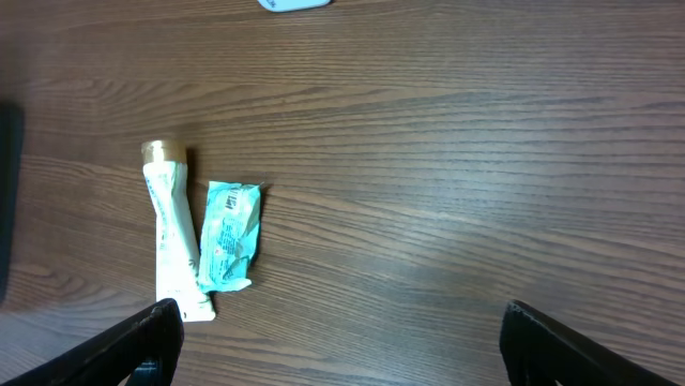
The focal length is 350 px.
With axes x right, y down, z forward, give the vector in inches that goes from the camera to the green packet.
(-4.5, 1.0, 14.4)

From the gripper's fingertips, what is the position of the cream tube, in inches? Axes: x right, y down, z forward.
(-7.7, -2.4, 11.6)

